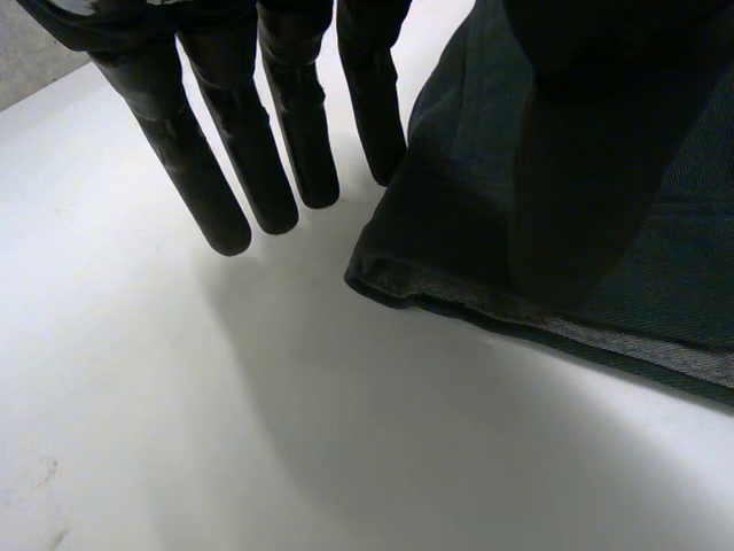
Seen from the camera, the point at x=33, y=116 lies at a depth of 48.4cm.
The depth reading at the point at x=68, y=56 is 53.2cm.
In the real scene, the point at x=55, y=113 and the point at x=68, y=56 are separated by 10.9cm, point to point.
